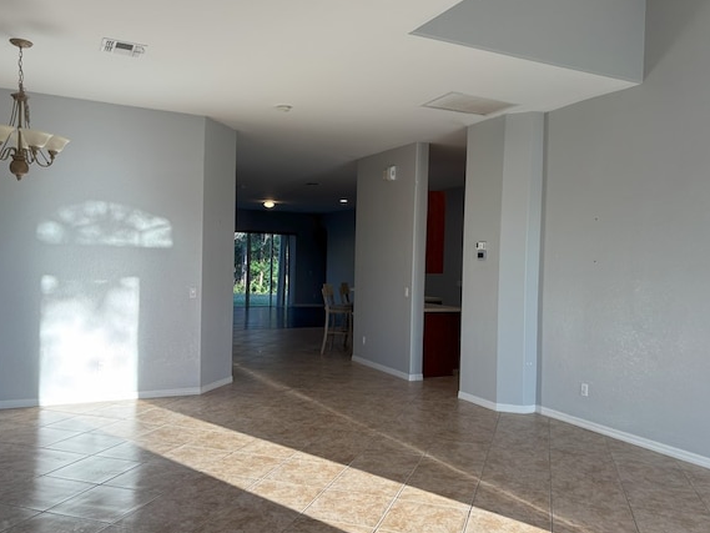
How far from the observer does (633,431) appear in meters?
4.66

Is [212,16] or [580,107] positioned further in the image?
[580,107]

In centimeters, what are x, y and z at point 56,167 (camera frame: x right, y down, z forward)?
(-277, -92, 532)

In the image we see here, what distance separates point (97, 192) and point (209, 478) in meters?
3.15

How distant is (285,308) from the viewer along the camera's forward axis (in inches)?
659

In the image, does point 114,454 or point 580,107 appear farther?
point 580,107

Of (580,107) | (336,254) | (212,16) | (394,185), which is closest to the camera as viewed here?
(212,16)

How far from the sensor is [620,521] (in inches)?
126

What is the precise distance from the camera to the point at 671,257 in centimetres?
440

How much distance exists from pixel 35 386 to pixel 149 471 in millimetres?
2211

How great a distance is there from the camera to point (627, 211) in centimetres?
478

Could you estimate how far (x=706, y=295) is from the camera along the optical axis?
4.16 meters

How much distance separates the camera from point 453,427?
197 inches

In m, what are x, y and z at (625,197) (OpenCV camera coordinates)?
(2.26, -0.57, 4.79)

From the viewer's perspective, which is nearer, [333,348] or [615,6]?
[615,6]

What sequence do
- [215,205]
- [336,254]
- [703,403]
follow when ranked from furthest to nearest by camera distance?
[336,254]
[215,205]
[703,403]

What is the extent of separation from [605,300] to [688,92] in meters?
1.74

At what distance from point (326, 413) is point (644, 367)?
2.76 metres

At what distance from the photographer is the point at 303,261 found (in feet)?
57.7

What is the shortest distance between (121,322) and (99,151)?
166cm

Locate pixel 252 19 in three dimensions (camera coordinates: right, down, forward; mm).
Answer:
(-624, -1505, 3500)

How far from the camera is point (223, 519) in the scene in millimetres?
3071

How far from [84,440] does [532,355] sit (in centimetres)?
399
